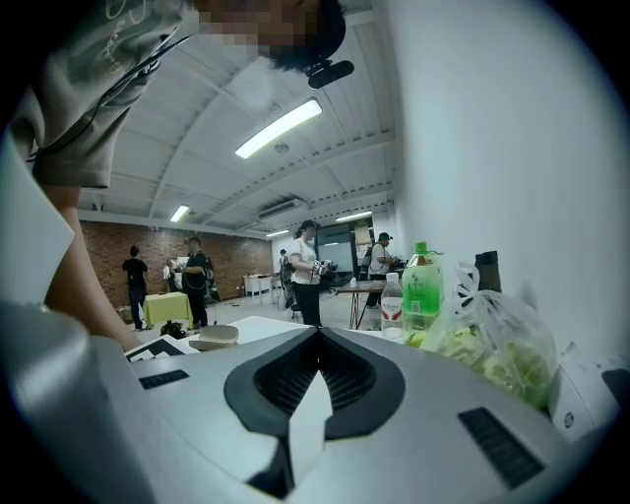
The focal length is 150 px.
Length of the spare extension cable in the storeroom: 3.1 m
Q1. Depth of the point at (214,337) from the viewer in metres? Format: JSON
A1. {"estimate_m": 0.48}

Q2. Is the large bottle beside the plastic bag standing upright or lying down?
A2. Upright

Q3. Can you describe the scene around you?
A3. You are in a large room with a curved ceiling, strip lights and a brick wall at the far end. Several people are standing around tables in the background, and someone is leaning over close to you. Near your gripper there are bottles and a clear plastic bag with something inside.

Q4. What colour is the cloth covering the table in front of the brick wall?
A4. The cloth on that table is yellow-green.

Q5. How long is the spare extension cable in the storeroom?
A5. The spare extension cable in the storeroom is 3.1 m long.

